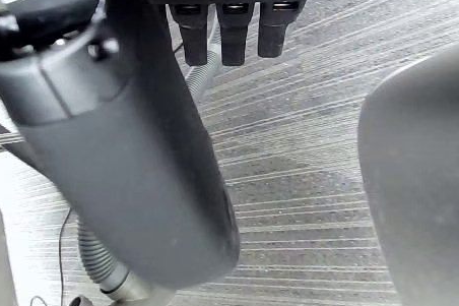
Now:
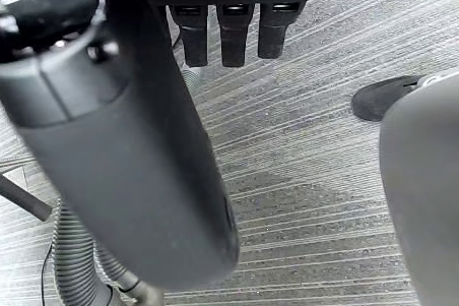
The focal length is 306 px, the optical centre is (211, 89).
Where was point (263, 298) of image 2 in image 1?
[271, 277]
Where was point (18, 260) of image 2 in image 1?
[38, 223]
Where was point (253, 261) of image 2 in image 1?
[263, 241]
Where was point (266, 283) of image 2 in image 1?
[275, 263]
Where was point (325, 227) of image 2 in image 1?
[339, 214]
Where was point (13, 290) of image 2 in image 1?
[33, 250]
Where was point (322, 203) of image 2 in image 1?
[338, 191]
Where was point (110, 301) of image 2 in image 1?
[129, 272]
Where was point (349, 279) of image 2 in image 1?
[359, 266]
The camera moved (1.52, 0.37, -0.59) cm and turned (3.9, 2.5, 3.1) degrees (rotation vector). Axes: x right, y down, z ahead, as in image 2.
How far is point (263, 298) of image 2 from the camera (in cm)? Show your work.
Same point in image 1: (271, 277)
Lens distortion: small
Corrected for the turn = (271, 277) rotated by (-3.9, -2.5, -3.1) degrees = (271, 302)
Shift in x = 271 − 263 = 8 px, too small to triangulate
Depth by eye ≈ 65.2 cm
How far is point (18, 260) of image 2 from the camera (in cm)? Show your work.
Same point in image 1: (38, 223)
Lens distortion: small
Corrected for the turn = (38, 223) rotated by (-3.9, -2.5, -3.1) degrees = (22, 263)
Shift in x = 22 − 18 = 4 px, too small to triangulate
Depth by eye ≈ 104.3 cm
